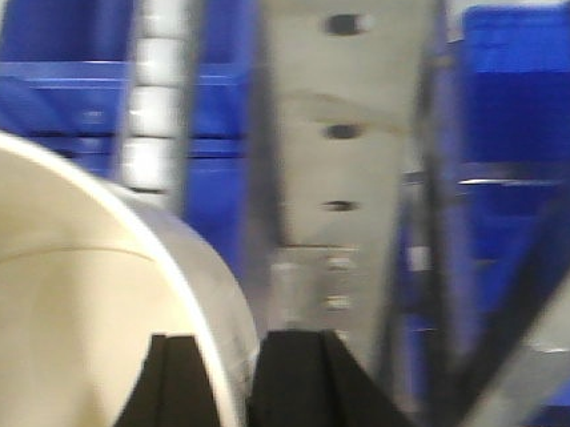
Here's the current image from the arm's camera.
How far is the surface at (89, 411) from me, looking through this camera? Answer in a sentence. I'd estimate 17.0 centimeters.
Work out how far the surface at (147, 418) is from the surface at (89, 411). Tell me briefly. Roughly 9.1 centimeters in a straight line.
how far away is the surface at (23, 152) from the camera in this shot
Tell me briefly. Somewhere near 11.2 centimeters.
